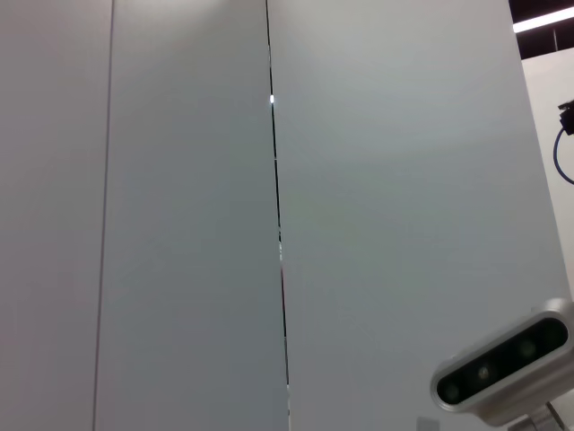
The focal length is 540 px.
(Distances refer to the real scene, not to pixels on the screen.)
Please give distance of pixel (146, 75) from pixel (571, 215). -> 1509 millimetres.
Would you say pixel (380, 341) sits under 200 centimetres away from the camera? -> Yep.
